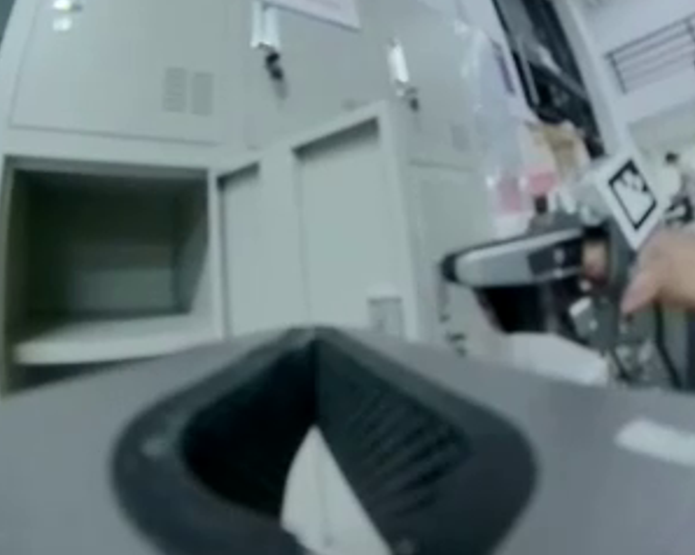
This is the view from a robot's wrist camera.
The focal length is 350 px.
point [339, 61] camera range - 52 centimetres
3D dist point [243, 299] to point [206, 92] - 27 centimetres
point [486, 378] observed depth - 8 centimetres
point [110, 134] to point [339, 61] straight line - 39 centimetres
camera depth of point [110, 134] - 32 centimetres
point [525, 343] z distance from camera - 82 centimetres
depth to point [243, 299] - 40 centimetres
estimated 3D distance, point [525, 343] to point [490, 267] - 65 centimetres
